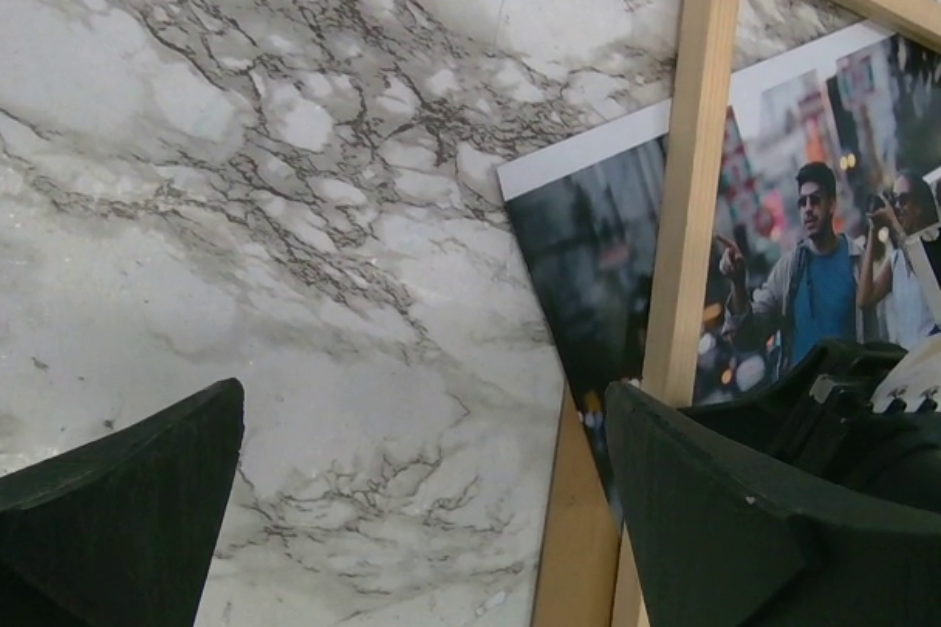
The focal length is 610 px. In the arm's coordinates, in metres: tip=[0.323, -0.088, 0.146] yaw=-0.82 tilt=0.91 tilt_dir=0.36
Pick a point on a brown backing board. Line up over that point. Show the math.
Brown backing board: pixel (578, 593)
Going straight down, the gripper lands at: (304, 345)
Error right in the image: about 0.151 m
Error up in the image: about -0.148 m
Image right, in the arm's axes = (cos(yaw), sin(yaw)) = (cos(-0.82), sin(-0.82)) = (0.682, -0.731)
Image up, in the arm's axes = (-sin(yaw), cos(yaw)) = (0.731, 0.682)
Move = error right * image right + error up * image up = 0.151 * (0.682, -0.731) + (-0.148) * (0.731, 0.682) = (-0.005, -0.211) m
New position = tip + move = (0.323, -0.088) + (-0.005, -0.211) = (0.318, -0.299) m
Length of the move = sqrt((-0.005)^2 + (-0.211)^2) = 0.211 m
Lined up before moving (within 0.02 m)? 0.211 >= 0.02, so no
